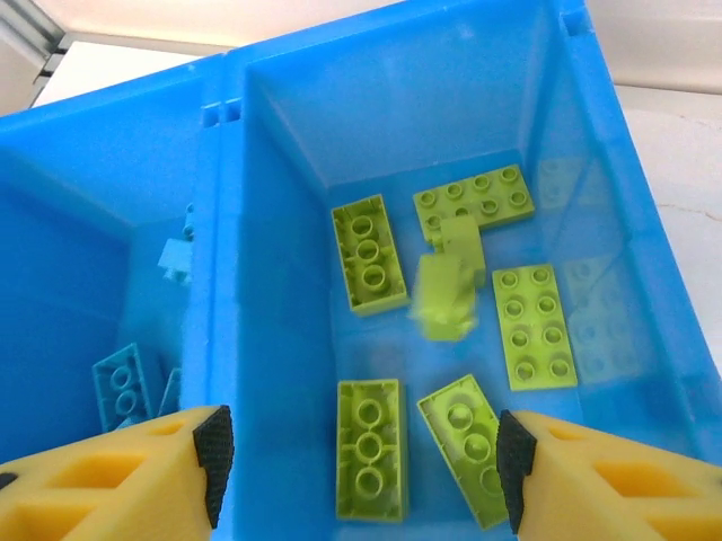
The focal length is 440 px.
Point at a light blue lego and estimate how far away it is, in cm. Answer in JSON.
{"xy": [129, 380], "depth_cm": 26.2}
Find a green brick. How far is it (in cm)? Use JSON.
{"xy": [537, 352], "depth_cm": 22.3}
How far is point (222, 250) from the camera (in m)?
0.17
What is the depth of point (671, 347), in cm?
12.4
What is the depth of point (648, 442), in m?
0.14
